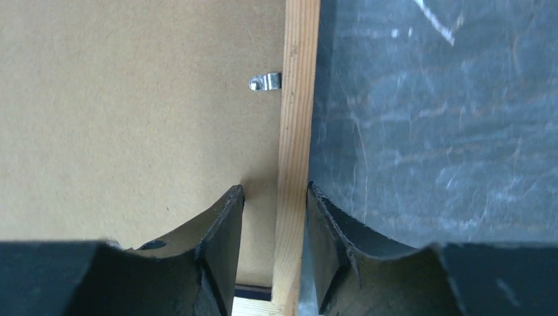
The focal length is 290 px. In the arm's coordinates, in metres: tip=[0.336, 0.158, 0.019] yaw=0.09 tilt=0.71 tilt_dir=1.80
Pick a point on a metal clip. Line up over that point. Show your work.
Metal clip: at (266, 81)
Spot straight below the gripper: (274, 190)
Error right in the image ~ -0.005 m
Error up in the image ~ 0.057 m
Image right, in the arm's axes = (cos(yaw), sin(yaw)) = (cos(0.09), sin(0.09)) = (0.996, 0.090)
Image up, in the arm's axes = (-sin(yaw), cos(yaw)) = (-0.090, 0.996)
Move = error right * image right + error up * image up = -0.005 * (0.996, 0.090) + 0.057 * (-0.090, 0.996) = (-0.010, 0.056) m
New position = tip + move = (0.336, 0.158) + (-0.010, 0.056) = (0.326, 0.214) m
Distance to move = sqrt((-0.010)**2 + 0.056**2) = 0.057 m
Lined up already (within 0.02 m)? 0.057 >= 0.02, so no
